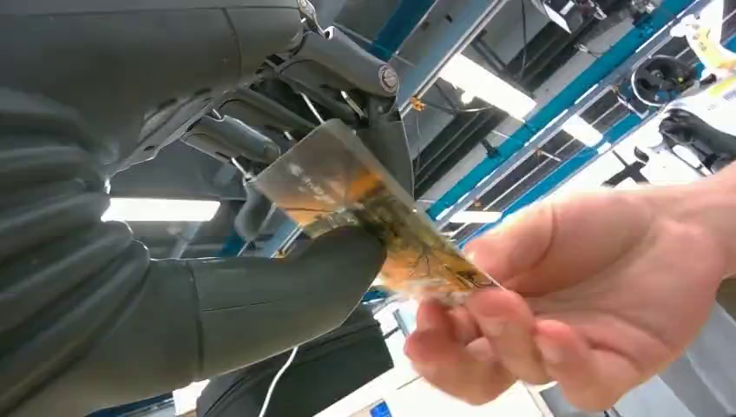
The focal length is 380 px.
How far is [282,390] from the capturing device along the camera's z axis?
1.426 ft

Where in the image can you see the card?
(364, 209)
